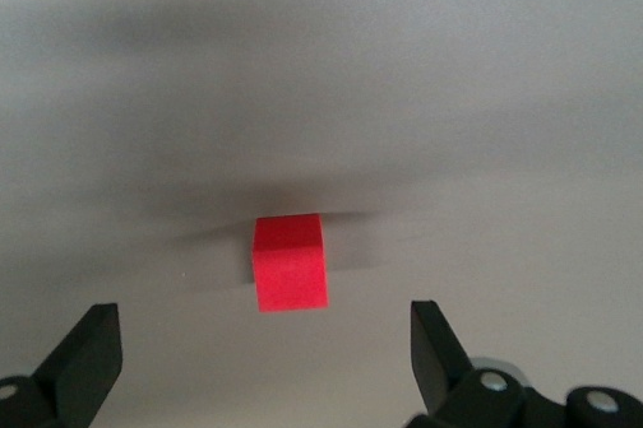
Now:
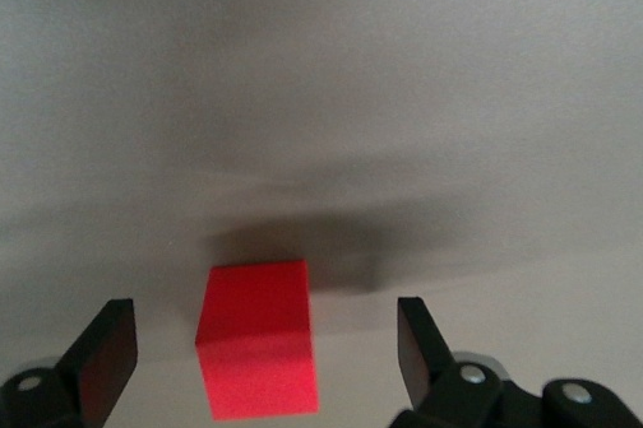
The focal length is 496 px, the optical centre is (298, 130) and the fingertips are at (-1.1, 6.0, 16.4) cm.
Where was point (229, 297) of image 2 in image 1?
[270, 231]
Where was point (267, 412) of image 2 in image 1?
[294, 306]
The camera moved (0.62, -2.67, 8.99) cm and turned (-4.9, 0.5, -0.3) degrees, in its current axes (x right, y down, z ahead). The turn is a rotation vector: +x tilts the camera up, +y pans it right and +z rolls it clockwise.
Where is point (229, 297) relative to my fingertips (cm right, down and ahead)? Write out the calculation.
Same point in image 1: (270, 231)
Lens distortion: small
Corrected for the turn = (270, 231) rotated by (4.9, -0.5, 0.3) degrees = (266, 187)
Parallax in y = 187 - 297 = -110 px
Pixels from centre = 187 - 130 = 57 px
Depth = (focal length * move down - pixels from centre * move ahead) / parallax = (496 * (-2.67) - 57 * 8.99) / (-110) = (-1324.32 - 512.43) / (-110) = -1836.75 / (-110) = 16.7 cm
Right of the camera = (x - centre x) * depth / focal length = (229 - 298) * 16.7 / 496 = -2.3 cm
Down from the camera = (y - centre y) * depth / focal length = (297 - 130) * 16.7 / 496 = 5.6 cm
Offset = (right, down, depth) - fingertips = (-2.3, 5.6, 16.7) - (-1.1, 6.0, 16.4) = (-1.2, -0.4, 0.3) cm
Between the fingers? yes
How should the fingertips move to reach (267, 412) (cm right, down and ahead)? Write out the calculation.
Same point in image 1: (294, 306)
Lens distortion: small
Corrected for the turn = (294, 306) rotated by (4.9, -0.5, 0.3) degrees = (289, 260)
Parallax in y = 260 - 412 = -152 px
Pixels from centre = 260 - 130 = 130 px
Depth = (focal length * move down - pixels from centre * move ahead) / parallax = (496 * (-2.67) - 130 * 8.99) / (-152) = (-1324.32 - 1168.7) / (-152) = -2493.02 / (-152) = 16.4 cm
Right of the camera = (x - centre x) * depth / focal length = (267 - 298) * 16.4 / 496 = -1.0 cm
Down from the camera = (y - centre y) * depth / focal length = (412 - 130) * 16.4 / 496 = 9.3 cm
Offset = (right, down, depth) - fingertips = (-1.0, 9.3, 16.4) - (-1.1, 6.0, 16.4) = (0.1, 3.3, 0.0) cm
Between the fingers? no
